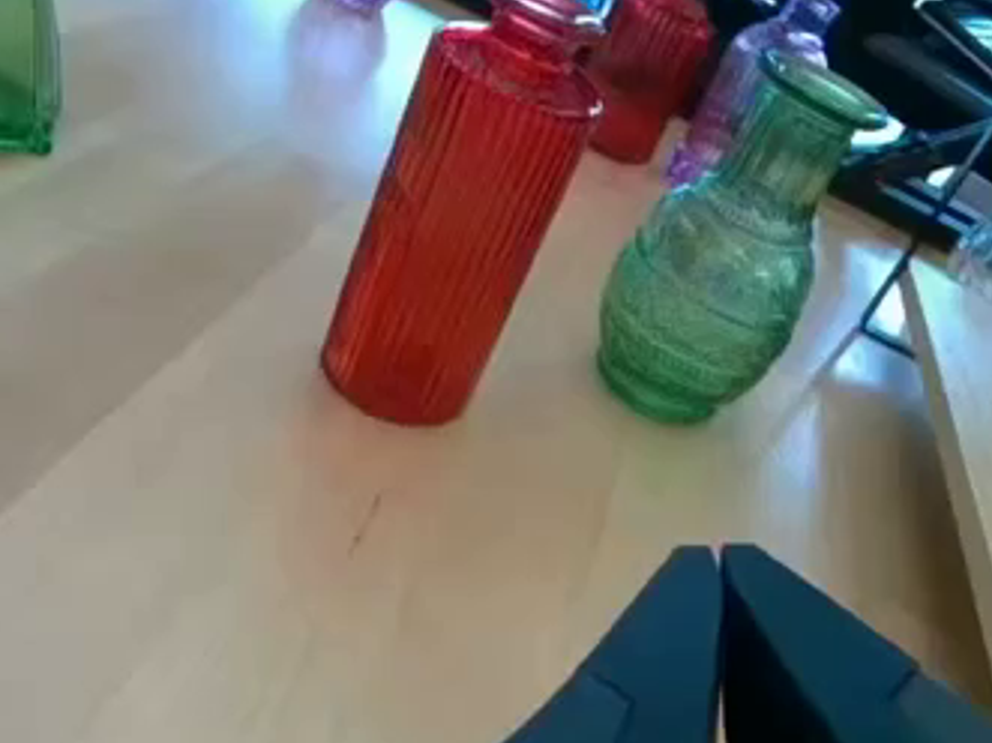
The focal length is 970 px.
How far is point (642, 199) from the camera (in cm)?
54.4
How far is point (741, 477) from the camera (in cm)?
37.2
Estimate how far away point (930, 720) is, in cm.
6.6
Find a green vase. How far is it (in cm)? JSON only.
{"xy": [708, 286], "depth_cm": 34.5}
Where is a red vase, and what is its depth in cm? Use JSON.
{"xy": [501, 115], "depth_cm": 25.8}
